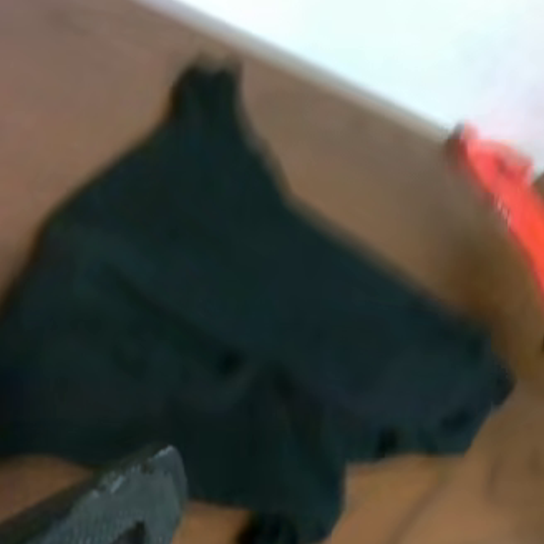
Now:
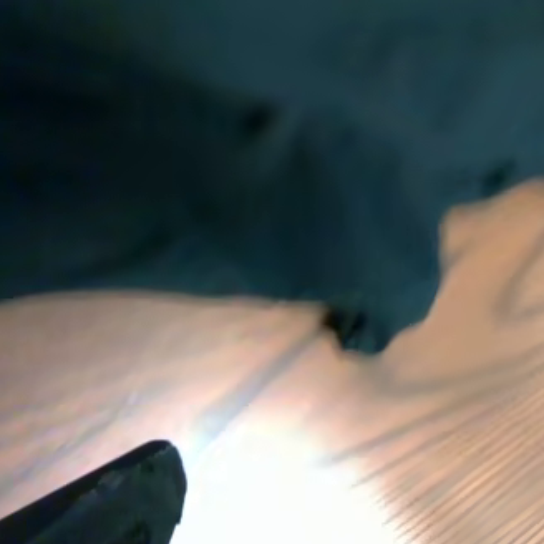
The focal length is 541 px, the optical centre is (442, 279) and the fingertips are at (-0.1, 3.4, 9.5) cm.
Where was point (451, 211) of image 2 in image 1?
[351, 468]
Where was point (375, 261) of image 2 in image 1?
[297, 482]
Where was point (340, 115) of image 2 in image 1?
[284, 374]
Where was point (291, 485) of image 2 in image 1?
out of view
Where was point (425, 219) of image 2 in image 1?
[334, 460]
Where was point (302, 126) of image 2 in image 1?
[258, 375]
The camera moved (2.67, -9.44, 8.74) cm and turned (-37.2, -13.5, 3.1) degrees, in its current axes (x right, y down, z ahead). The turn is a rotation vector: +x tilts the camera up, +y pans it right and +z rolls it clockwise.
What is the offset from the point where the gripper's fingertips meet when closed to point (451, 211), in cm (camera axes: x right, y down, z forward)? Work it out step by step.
Same point in image 1: (351, 468)
Lens distortion: small
Without the rotation = (351, 468) rotated by (37.2, 13.5, -3.1) degrees = (485, 103)
Parallax in y = 103 - 211 = -108 px
Pixels from centre = 103 - 279 = -176 px
Depth = (focal length × move down - pixels from centre × move ahead) / parallax = (541 × (-9.44) - (-176) × 8.74) / (-108) = (-5107.04 - (-1538.24)) / (-108) = -3568.8 / (-108) = 33.0 cm
Right of the camera = (x - centre x) × depth / focal length = (451 - 442) × 33.0 / 541 = 0.5 cm
Down from the camera = (y - centre y) × depth / focal length = (211 - 279) × 33.0 / 541 = -4.1 cm
From the fingertips = (right, down, depth) - fingertips = (0.5, -4.1, 33.0) - (-0.1, 3.4, 9.5) = (0.6, -7.5, 23.5) cm
If I closed now, would that point be between the fingertips? no
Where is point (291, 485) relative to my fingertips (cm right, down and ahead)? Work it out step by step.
Same point in image 1: out of view, so can't triangulate
Depth ≈ 26.3 cm
Right of the camera = (x - centre x) × depth / focal length = (291 - 442) × 26.3 / 541 = -7.3 cm
Down from the camera = (y - centre y) × depth / focal length = (485 - 279) × 26.3 / 541 = 10.0 cm
From the fingertips = (right, down, depth) - fingertips = (-7.3, 10.0, 26.3) - (-0.1, 3.4, 9.5) = (-7.2, 6.6, 16.8) cm
If I closed now, would that point be between the fingertips? no
